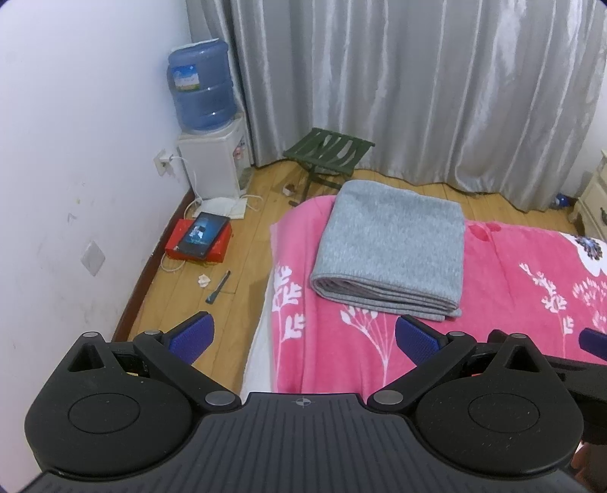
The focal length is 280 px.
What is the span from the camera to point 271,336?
1.350 feet

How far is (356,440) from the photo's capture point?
0.046m

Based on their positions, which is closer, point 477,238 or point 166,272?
point 477,238

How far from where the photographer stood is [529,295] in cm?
42.2

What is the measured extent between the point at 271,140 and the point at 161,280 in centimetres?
87.8

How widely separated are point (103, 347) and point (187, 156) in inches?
49.92

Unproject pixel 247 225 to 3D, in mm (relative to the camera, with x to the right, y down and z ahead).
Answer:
(-260, -100, 1241)

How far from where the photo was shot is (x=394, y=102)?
1.153 m

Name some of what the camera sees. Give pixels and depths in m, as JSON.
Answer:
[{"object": "wooden floor", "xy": [213, 281], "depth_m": 1.048}]

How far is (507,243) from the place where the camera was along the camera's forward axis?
50.2cm

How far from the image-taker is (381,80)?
3.544ft

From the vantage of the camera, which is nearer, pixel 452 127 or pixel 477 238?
pixel 477 238

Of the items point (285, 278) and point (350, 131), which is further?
point (350, 131)

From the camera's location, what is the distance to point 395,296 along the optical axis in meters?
0.396

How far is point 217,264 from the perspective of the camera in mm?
1098

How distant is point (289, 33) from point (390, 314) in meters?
1.191

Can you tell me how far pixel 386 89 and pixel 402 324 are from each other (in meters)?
1.284

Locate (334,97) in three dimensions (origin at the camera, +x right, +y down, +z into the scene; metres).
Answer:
(0.130, -0.682, 1.150)
